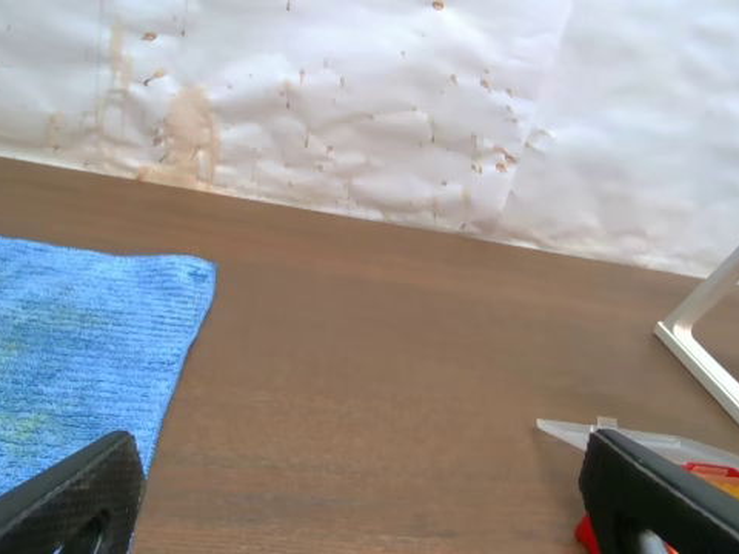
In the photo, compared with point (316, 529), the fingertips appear higher.
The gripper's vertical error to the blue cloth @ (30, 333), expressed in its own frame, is 0.110 meters down.
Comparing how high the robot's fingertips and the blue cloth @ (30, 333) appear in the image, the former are lower.
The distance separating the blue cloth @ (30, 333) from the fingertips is 0.325 meters.
